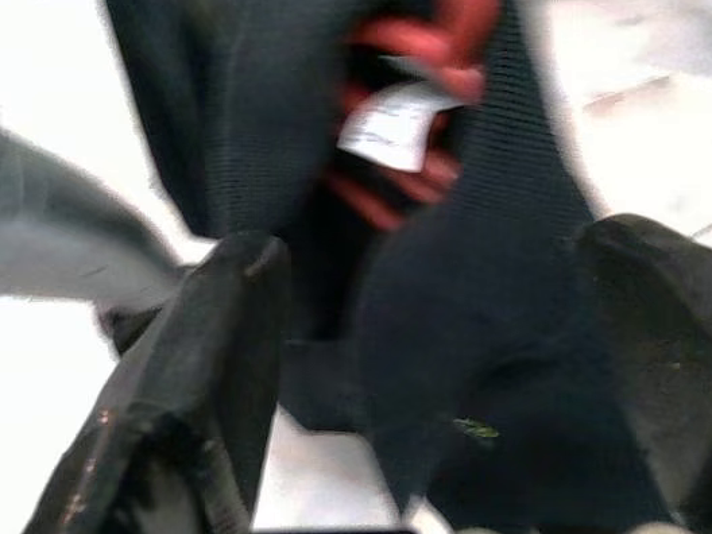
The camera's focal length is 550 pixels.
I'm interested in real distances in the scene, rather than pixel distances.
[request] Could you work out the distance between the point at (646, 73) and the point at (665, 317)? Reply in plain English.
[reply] Around 108.0 cm, point to point.
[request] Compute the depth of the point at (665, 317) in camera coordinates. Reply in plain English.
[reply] Roughly 7.2 cm.
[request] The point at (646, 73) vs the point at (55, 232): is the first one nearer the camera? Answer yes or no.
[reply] no
